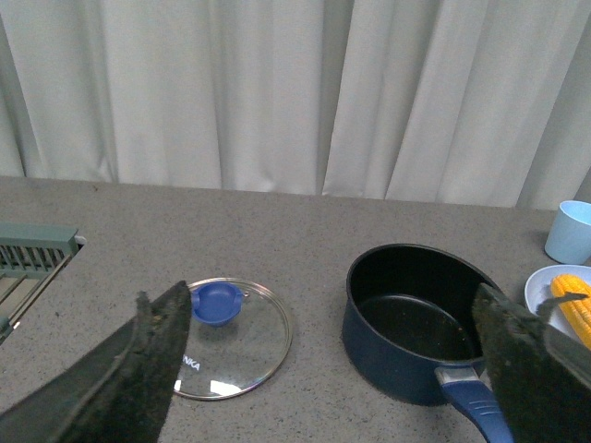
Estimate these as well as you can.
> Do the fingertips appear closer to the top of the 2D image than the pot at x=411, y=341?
Yes.
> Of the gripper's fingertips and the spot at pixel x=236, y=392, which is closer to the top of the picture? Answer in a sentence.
The gripper's fingertips are nearer the top of the picture than the spot at pixel x=236, y=392.
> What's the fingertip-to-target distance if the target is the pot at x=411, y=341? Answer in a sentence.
I estimate 37.2 centimeters.
